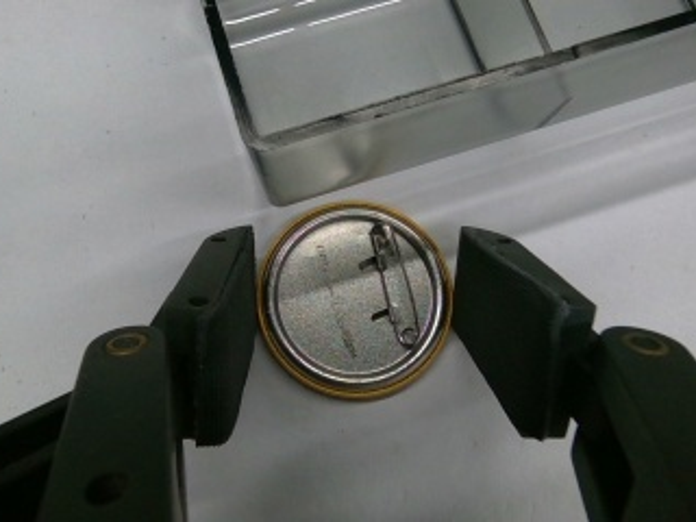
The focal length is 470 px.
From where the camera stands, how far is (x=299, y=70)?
0.391ft

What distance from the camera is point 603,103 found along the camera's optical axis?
0.105m

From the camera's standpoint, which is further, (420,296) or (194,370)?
(420,296)

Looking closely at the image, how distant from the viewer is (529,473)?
0.106 meters

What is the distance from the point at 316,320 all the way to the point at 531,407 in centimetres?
4.8

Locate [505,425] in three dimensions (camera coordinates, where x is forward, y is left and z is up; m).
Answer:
(0.108, -0.035, -0.037)

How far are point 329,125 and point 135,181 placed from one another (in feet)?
0.216

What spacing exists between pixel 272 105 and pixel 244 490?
0.297ft

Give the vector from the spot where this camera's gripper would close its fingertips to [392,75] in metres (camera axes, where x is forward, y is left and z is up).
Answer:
(0.008, -0.007, 0.049)

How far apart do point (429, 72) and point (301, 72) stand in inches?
1.28

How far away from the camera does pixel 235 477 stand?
10.2 cm

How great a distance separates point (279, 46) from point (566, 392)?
10.2 cm

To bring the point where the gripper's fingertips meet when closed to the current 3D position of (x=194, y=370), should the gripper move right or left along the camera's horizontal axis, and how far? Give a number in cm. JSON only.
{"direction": "left", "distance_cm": 2.7}

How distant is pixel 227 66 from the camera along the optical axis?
70mm

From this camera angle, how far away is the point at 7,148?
11.2 centimetres

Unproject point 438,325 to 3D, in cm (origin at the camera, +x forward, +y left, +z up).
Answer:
(10.8, -2.0, -1.5)

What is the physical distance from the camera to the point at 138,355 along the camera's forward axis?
62mm

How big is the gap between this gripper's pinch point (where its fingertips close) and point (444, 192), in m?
0.027

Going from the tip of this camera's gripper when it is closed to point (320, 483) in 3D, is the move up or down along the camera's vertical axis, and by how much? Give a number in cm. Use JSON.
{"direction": "down", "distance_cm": 4.7}

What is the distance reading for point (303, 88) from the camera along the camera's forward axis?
0.389 feet

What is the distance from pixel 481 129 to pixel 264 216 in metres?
0.052

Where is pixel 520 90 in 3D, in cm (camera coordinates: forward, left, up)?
(7.9, -2.8, 2.8)

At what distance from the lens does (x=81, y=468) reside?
45 mm
